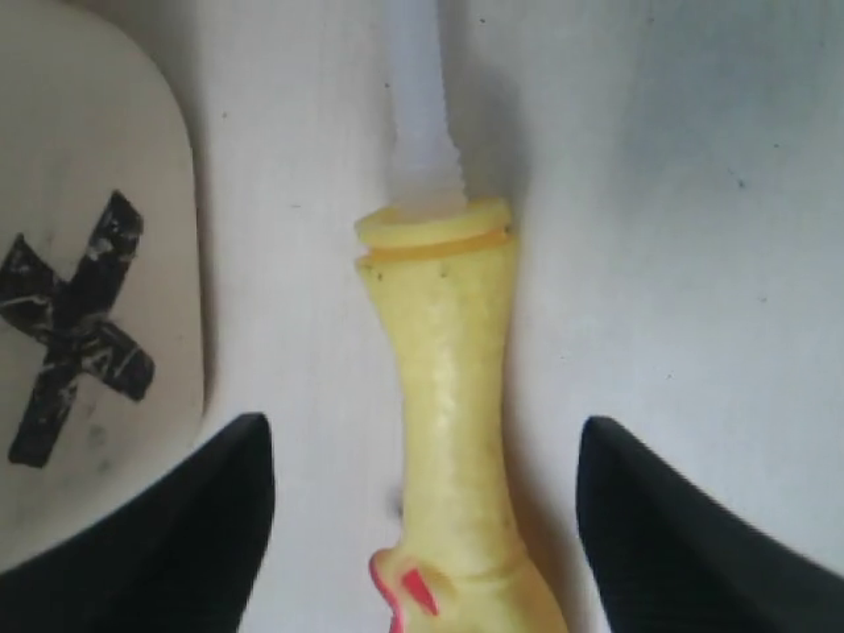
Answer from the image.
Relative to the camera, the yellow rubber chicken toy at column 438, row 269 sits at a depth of 13.6 centimetres.
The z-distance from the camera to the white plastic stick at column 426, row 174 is 14.6 centimetres.
